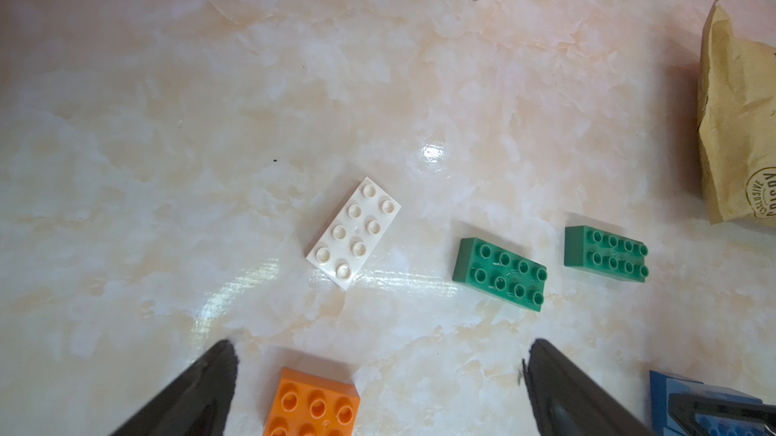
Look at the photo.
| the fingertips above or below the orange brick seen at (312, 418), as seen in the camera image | Above |
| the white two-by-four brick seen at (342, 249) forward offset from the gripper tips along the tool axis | 0.093 m |
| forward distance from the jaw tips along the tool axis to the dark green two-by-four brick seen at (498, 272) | 0.108 m |
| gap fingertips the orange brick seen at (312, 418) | 0.117 m |
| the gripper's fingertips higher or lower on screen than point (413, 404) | Higher |
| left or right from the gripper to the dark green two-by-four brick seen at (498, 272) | Right |
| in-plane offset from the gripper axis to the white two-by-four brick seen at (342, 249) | 0.027 m left, then 0.037 m down |
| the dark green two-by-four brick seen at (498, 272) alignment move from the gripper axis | 0.082 m right, then 0.068 m down |
